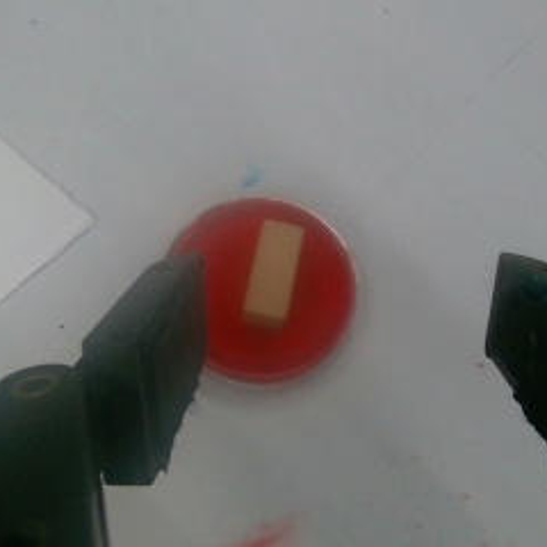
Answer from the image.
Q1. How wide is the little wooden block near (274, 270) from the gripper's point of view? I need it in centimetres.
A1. Maybe 1.5cm.

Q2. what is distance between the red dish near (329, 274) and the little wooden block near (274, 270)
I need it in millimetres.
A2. 34mm

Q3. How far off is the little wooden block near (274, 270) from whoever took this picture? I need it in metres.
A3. 0.174m from the camera.

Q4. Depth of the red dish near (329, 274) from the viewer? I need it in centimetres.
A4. It's roughly 20.2cm from the lens.

